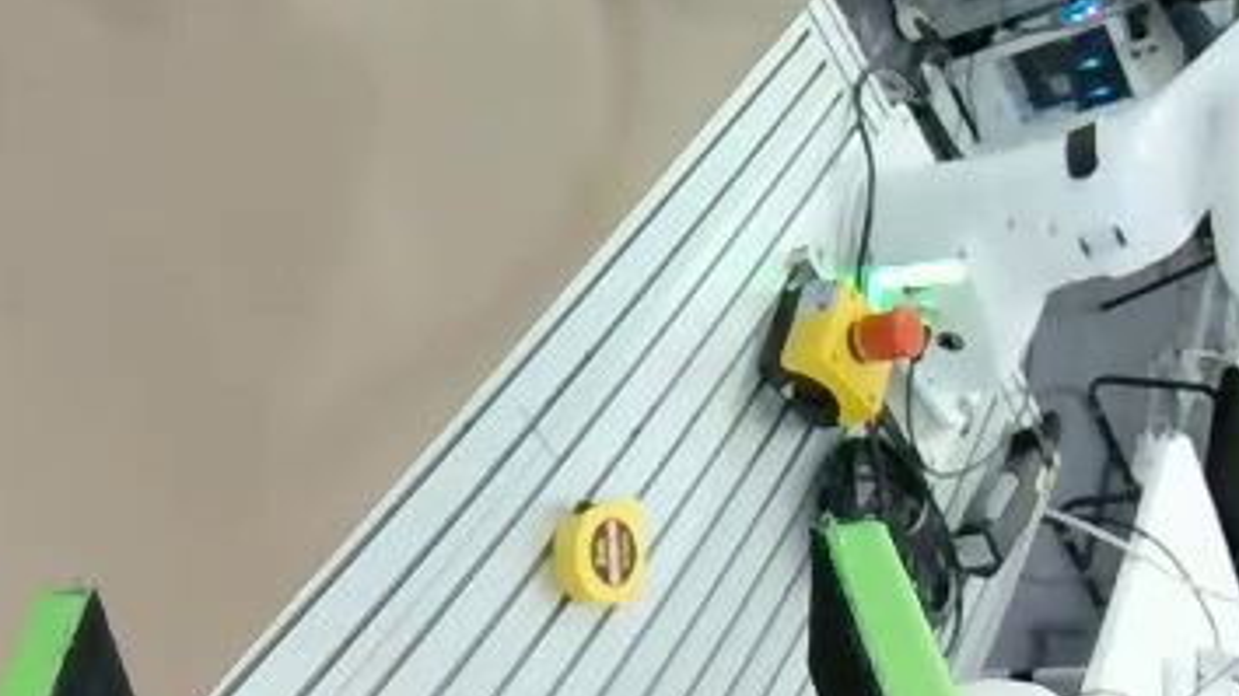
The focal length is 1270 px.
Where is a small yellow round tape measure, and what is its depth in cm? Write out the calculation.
Location: (603, 554)
Edge pixels: (598, 501), (598, 606)
Apparent size = 606 − 501 = 105 px
Real size ≈ 6.0 cm
Distance = focal length × real size / apparent size = 1270 × 6.0 / 105 = 72.6 cm
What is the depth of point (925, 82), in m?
2.705
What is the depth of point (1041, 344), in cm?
284.2
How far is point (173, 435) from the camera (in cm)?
42.3
